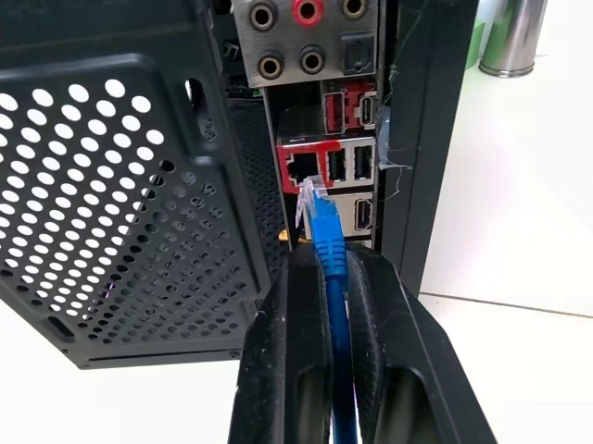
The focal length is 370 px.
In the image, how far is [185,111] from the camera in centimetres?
10.6

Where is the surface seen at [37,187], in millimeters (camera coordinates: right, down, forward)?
(-86, -12, 121)

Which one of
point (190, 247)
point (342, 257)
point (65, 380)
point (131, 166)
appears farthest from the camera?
point (65, 380)

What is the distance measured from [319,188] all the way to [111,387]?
16.4 centimetres

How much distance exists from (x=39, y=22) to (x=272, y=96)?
0.212 feet

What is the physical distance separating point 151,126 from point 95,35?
0.086 ft

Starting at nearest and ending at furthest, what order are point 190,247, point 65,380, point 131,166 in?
point 131,166
point 190,247
point 65,380

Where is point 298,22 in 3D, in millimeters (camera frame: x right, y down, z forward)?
(1, -51, 92)

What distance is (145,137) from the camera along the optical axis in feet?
0.360

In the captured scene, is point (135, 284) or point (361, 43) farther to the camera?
point (135, 284)

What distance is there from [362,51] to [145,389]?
19.0 cm

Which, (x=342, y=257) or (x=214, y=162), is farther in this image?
(x=214, y=162)

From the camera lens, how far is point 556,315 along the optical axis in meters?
0.196

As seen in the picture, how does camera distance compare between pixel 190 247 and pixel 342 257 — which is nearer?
pixel 342 257

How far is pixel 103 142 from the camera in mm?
111

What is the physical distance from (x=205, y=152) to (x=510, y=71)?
17.27 inches

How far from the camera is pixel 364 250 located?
0.088 metres

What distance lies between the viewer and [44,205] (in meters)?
0.127

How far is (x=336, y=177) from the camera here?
0.417 ft

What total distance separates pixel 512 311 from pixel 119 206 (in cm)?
20.4

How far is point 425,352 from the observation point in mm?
61

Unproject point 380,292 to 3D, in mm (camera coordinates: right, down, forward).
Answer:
(17, 14, 71)

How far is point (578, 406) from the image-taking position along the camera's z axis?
16.3cm
